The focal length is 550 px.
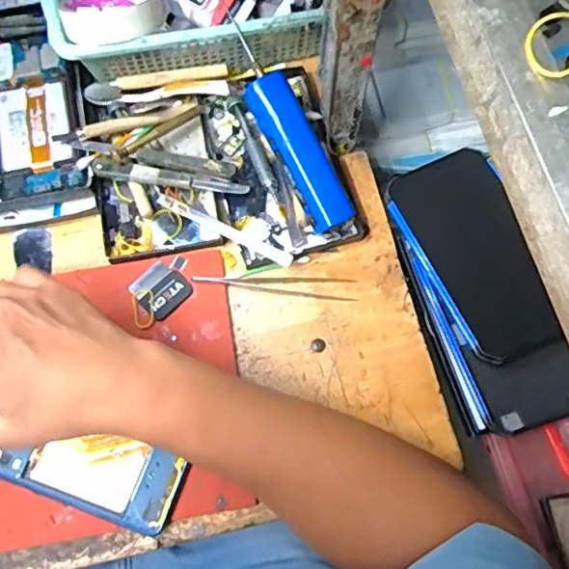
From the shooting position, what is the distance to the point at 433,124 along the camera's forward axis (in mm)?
605

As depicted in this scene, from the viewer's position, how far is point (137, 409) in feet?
1.041

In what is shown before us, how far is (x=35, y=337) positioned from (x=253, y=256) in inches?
7.44

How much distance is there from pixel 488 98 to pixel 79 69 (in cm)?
37.0

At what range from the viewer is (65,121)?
18.94 inches

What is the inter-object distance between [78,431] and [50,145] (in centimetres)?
26.1

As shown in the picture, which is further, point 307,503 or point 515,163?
point 307,503

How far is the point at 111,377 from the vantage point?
1.044 feet

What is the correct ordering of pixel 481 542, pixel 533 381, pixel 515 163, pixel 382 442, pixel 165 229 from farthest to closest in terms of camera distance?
1. pixel 165 229
2. pixel 533 381
3. pixel 382 442
4. pixel 481 542
5. pixel 515 163

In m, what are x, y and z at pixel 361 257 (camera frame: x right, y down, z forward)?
(0.065, -0.022, 0.464)

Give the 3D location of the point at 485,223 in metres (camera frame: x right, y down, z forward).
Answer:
(0.169, -0.051, 0.463)

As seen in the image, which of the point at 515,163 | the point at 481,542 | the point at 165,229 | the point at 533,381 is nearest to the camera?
the point at 515,163

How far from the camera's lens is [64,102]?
1.582 ft

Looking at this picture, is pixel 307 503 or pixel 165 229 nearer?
pixel 307 503

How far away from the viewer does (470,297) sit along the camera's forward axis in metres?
0.460

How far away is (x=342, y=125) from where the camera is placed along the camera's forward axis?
481 mm

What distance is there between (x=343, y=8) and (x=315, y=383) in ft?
0.877

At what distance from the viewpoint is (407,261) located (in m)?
0.466

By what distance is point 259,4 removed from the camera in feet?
1.673

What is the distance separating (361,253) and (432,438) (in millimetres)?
158

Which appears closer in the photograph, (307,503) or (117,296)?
(307,503)

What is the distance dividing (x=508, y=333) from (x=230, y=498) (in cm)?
24.8

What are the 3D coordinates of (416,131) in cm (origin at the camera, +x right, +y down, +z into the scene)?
(14.5, -16.8, 60.7)
